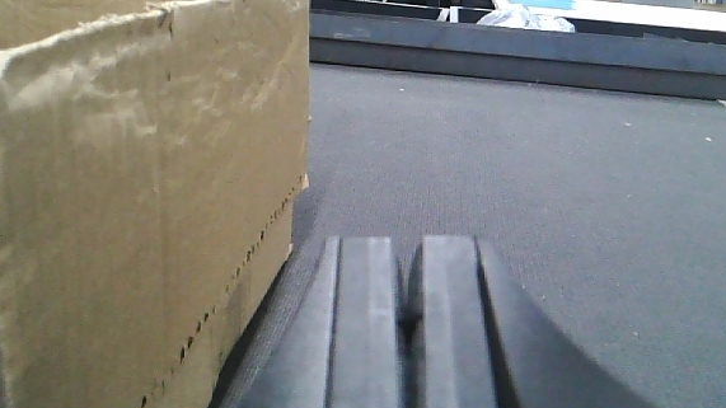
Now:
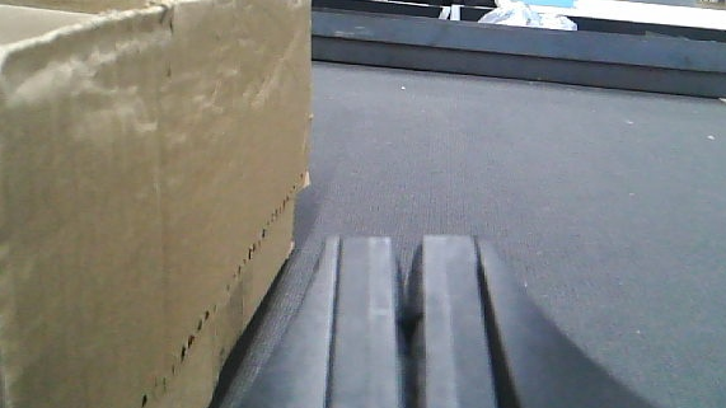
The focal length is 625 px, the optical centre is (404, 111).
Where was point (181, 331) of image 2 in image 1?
[180, 332]
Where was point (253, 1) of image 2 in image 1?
[252, 4]
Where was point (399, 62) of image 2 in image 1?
[398, 64]
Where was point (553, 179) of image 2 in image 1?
[551, 181]
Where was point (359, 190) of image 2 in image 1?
[357, 191]
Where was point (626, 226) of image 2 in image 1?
[623, 228]
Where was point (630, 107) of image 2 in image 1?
[628, 109]
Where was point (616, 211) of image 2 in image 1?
[613, 213]
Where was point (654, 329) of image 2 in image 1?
[651, 331]
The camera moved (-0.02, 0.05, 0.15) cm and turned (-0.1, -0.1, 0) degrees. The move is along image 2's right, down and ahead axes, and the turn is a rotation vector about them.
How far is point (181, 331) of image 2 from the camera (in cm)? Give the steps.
Same point in image 1: (180, 332)
Lens distortion: small
Without the rotation = (180, 332) rotated by (0.1, 0.1, 0) degrees = (181, 331)
Disparity in x = 181 − 181 = 0 px, too small to triangulate
Estimated depth ≈ 22.9 cm
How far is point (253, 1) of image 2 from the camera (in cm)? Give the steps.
Same point in image 1: (252, 4)
Lens distortion: small
Without the rotation = (252, 4) rotated by (0.1, 0.1, 0) degrees = (253, 3)
Disparity in y = 3 − 1 = 2 px, too small to triangulate
Estimated depth ≈ 26.9 cm
